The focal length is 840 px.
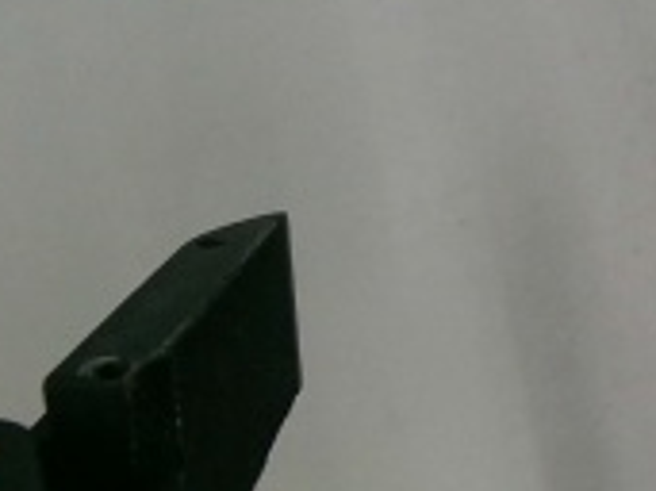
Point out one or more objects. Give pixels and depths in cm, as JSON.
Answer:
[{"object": "white sheet", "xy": [562, 47], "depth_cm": 21.0}]

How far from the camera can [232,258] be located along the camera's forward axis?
90 millimetres

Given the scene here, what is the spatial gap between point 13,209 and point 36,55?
0.04 m

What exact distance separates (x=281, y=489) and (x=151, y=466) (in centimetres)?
15.0

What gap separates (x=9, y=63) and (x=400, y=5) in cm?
10.7

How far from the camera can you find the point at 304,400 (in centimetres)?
21.7

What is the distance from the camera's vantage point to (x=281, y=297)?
100mm

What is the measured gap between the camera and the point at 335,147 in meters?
0.22

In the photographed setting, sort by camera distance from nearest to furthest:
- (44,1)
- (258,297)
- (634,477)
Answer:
(258,297), (634,477), (44,1)

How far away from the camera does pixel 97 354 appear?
7.4 cm

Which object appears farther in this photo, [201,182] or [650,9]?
[201,182]

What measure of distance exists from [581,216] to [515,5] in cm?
5.9

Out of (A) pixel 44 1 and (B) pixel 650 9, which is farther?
(A) pixel 44 1

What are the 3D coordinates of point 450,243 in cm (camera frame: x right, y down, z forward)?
(3.2, 0.0, 21.2)

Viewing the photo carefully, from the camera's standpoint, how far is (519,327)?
0.21 meters

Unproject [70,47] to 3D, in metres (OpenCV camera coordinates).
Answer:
(-0.067, -0.053, 0.242)

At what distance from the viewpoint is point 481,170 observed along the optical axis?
0.695ft

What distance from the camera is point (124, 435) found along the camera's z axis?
71 mm
